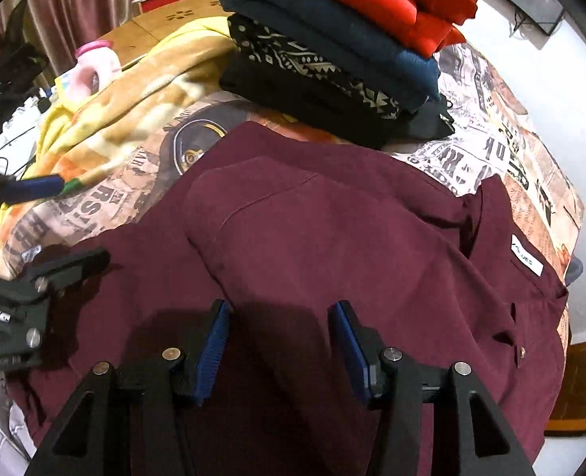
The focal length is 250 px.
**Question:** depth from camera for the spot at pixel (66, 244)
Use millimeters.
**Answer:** Roughly 167 millimeters

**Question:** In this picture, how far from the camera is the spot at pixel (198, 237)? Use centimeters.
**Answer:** Roughly 13.7 centimeters

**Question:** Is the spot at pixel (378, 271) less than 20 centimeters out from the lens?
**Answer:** Yep

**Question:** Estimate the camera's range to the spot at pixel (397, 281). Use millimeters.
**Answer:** Roughly 129 millimeters

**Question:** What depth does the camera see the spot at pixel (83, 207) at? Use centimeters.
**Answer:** Roughly 19.6 centimeters

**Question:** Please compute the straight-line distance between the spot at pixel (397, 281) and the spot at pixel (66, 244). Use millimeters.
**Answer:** Roughly 285 millimeters

